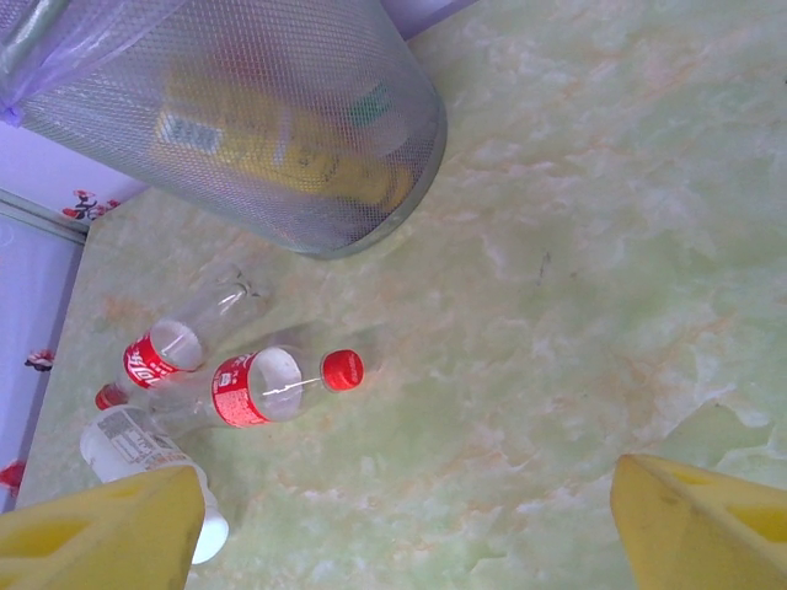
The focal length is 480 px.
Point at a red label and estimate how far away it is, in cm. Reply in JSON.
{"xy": [236, 408], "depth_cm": 38.2}
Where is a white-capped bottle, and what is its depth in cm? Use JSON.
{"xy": [121, 445], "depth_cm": 44.7}
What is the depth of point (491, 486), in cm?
30.9
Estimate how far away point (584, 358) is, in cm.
30.4
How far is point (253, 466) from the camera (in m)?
0.427
